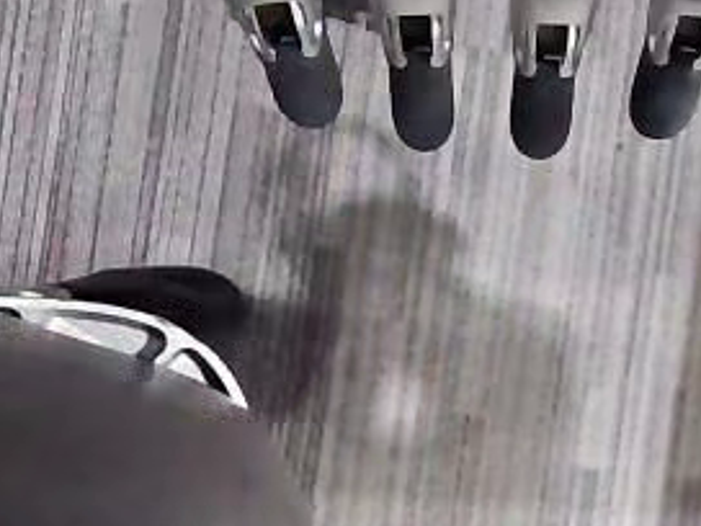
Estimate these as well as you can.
Please report the distance between the lens and the spot at 385,246. I need it in mm. No need to be exact. Number only.
627
Distance from the spot at 295,382 to the spot at 73,91? I need it in mm. No need to be exact. Number only.
252
what is distance of the spot at 16,109 to the camera
I need it in mm. No need to be exact. Number only.
596
Which sits closer to the camera, the spot at 32,11 or the spot at 148,465, in this frame?
spot at 148,465
